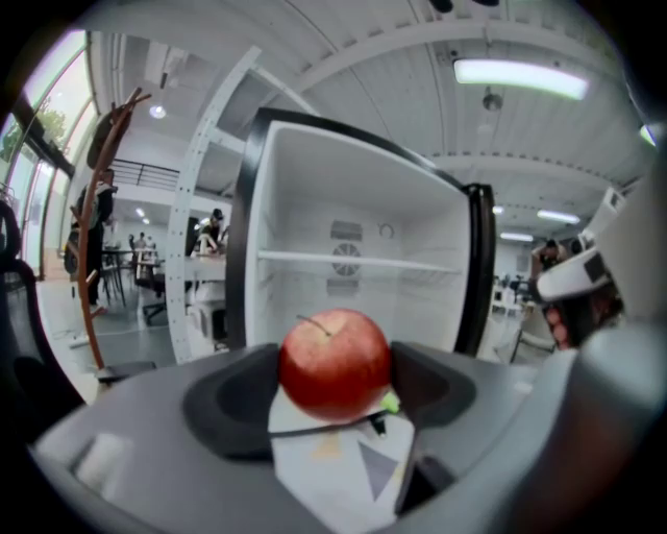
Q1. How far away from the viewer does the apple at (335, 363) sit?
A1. About 7.0 cm from the camera.

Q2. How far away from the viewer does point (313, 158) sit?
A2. About 20.0 cm from the camera.

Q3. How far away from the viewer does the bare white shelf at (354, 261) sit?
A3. About 18.5 cm from the camera.

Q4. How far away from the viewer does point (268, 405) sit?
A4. About 6.3 cm from the camera.

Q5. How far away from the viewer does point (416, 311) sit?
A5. About 37.6 cm from the camera.

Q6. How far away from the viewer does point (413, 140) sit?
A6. About 175.4 cm from the camera.

